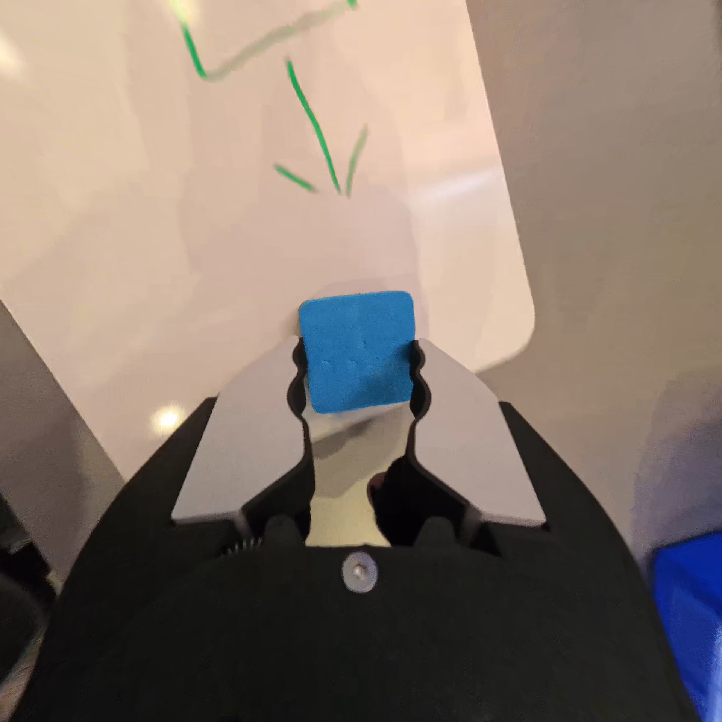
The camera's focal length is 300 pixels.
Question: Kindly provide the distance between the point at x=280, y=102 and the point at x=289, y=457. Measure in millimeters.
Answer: 143 millimeters.

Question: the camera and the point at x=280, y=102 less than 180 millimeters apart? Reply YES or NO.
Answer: YES.

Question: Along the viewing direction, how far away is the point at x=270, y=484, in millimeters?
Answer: 67 millimeters.

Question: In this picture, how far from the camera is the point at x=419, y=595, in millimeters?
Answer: 47 millimeters.

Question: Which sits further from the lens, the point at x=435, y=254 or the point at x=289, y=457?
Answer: The point at x=435, y=254.

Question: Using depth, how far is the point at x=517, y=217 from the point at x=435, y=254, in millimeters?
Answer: 46 millimeters.

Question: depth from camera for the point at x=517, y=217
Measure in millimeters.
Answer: 152 millimeters.

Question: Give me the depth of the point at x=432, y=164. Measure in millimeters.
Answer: 141 millimeters.

